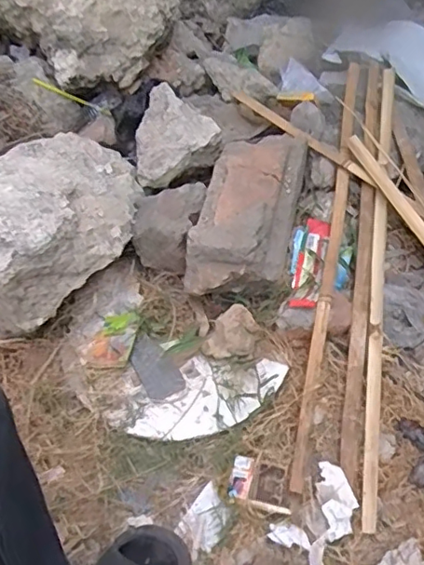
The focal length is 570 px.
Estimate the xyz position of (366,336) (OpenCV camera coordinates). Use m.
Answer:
(0.254, 0.089, 0.927)

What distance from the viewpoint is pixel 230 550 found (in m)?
0.78

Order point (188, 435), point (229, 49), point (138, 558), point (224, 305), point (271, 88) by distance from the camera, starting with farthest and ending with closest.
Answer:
point (229, 49) > point (271, 88) > point (224, 305) > point (188, 435) > point (138, 558)

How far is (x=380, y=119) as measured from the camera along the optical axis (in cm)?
114.5

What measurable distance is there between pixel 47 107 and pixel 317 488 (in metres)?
0.87

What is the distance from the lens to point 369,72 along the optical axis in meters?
1.20

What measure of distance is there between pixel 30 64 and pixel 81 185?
34.7 centimetres

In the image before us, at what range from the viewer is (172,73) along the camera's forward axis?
124.4 cm

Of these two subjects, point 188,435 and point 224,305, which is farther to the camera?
point 224,305

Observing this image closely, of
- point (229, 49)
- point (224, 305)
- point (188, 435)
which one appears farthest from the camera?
point (229, 49)

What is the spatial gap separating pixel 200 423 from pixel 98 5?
0.80 meters

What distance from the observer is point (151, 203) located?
3.169 ft

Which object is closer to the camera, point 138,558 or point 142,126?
point 138,558

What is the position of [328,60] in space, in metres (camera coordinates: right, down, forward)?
(0.268, -0.511, 1.292)

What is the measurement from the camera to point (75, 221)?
898mm

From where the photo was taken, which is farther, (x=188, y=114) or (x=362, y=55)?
(x=362, y=55)

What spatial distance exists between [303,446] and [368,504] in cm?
12.0

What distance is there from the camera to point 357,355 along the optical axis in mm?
907

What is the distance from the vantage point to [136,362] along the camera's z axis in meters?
0.93

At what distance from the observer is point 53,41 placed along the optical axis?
3.723ft

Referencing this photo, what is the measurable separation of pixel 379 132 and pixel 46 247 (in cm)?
69.4

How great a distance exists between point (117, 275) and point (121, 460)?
31.6 centimetres

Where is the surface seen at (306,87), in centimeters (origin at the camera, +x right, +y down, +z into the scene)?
(20.3, -42.3, 121.6)
